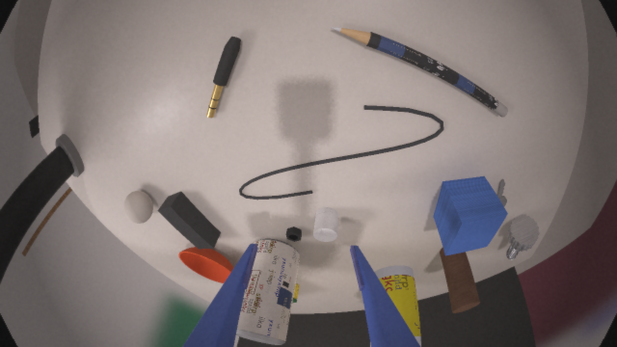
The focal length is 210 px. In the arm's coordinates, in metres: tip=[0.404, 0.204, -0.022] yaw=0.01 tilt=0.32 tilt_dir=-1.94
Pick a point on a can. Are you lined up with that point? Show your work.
Can: pixel (269, 293)
Going straight down, the gripper lands at: (311, 196)
Offset right in the picture ≈ -0.034 m
Offset up in the picture ≈ -0.079 m
Picture right, in the arm's axes = (cos(yaw), sin(yaw)) = (cos(0.01), sin(0.01)) = (1.000, 0.010)
Picture up, in the arm's axes = (-sin(yaw), cos(yaw)) = (-0.010, 1.000)
Move = offset right × picture right + offset up × picture up = -0.034 × (1.000, 0.010) + (-0.079) × (-0.010, 1.000) = (-0.033, -0.079) m
New position = tip + move = (0.404, 0.204) + (-0.033, -0.079) = (0.371, 0.125) m
Distance to move = √((-0.033)² + (-0.079)²) = 0.086 m
Lined up (within 0.02 m)? 0.086 ≥ 0.02, so no
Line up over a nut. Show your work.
Nut: pixel (294, 231)
Going straight down, the gripper lands at: (311, 196)
Offset right in the picture ≈ -0.016 m
Offset up in the picture ≈ -0.050 m
Picture right, in the arm's axes = (cos(yaw), sin(yaw)) = (cos(0.01), sin(0.01)) = (1.000, 0.010)
Picture up, in the arm's axes = (-sin(yaw), cos(yaw)) = (-0.010, 1.000)
Move = offset right × picture right + offset up × picture up = -0.016 × (1.000, 0.010) + (-0.050) × (-0.010, 1.000) = (-0.015, -0.050) m
New position = tip + move = (0.404, 0.204) + (-0.015, -0.050) = (0.389, 0.154) m
Distance to move = √((-0.015)² + (-0.050)²) = 0.052 m
Lined up to begin with (within 0.02 m)? 0.052 ≥ 0.02, so no
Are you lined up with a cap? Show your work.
Cap: pixel (326, 225)
Going straight down, the gripper lands at: (311, 196)
Offset right in the picture ≈ 0.016 m
Offset up in the picture ≈ -0.012 m
Picture right, in the arm's axes = (cos(yaw), sin(yaw)) = (cos(0.01), sin(0.01)) = (1.000, 0.010)
Picture up, in the arm's axes = (-sin(yaw), cos(yaw)) = (-0.010, 1.000)
Move = offset right × picture right + offset up × picture up = 0.016 × (1.000, 0.010) + (-0.012) × (-0.010, 1.000) = (0.016, -0.012) m
New position = tip + move = (0.404, 0.204) + (0.016, -0.012) = (0.420, 0.192) m
Distance to move = √(0.016² + (-0.012)²) = 0.02000 m
Lined up (within 0.02 m)? 0.02000 ≥ 0.02, so no
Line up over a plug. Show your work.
Plug: pixel (224, 72)
Going straight down, the gripper lands at: (311, 196)
Offset right in the picture ≈ -0.060 m
Offset up in the picture ≈ 0.115 m
Picture right, in the arm's axes = (cos(yaw), sin(yaw)) = (cos(0.01), sin(0.01)) = (1.000, 0.010)
Picture up, in the arm's axes = (-sin(yaw), cos(yaw)) = (-0.010, 1.000)
Move = offset right × picture right + offset up × picture up = -0.060 × (1.000, 0.010) + 0.115 × (-0.010, 1.000) = (-0.061, 0.114) m
New position = tip + move = (0.404, 0.204) + (-0.061, 0.114) = (0.343, 0.318) m
Distance to move = √((-0.061)² + 0.114²) = 0.129 m
Lined up to begin with (within 0.02 m)? 0.129 ≥ 0.02, so no
